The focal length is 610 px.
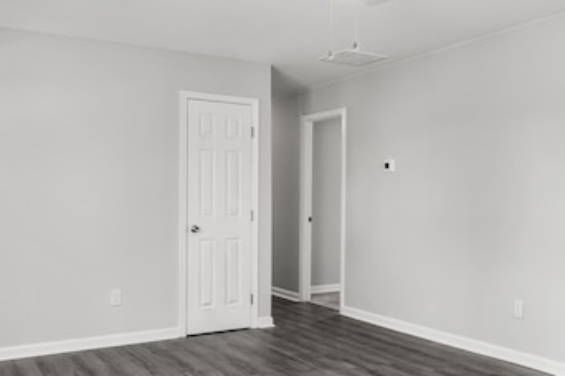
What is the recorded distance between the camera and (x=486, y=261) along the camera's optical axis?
14.8 ft

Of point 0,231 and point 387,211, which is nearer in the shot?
point 0,231

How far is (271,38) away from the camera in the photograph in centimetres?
486

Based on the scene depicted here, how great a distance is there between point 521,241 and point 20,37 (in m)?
4.02

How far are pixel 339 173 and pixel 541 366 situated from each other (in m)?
3.78

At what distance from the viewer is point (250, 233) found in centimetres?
567

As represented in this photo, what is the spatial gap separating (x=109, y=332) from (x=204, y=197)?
1.36 m

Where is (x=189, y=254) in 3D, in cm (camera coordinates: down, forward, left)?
(59, 538, 80)

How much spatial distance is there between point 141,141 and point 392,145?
221cm

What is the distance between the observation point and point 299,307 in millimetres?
6623

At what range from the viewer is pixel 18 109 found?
4.79m

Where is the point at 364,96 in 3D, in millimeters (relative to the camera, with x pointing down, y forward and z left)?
(-899, 5954, -812)

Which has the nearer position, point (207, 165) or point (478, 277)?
point (478, 277)

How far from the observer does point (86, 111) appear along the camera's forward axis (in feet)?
16.5

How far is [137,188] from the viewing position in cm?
520

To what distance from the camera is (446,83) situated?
16.3ft

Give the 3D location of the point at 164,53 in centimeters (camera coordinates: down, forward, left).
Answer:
(-114, 532, 99)

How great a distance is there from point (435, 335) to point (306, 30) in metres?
2.68

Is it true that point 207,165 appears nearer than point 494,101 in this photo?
No

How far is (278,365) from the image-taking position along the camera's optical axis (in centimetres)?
438

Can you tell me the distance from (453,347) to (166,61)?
3.38m
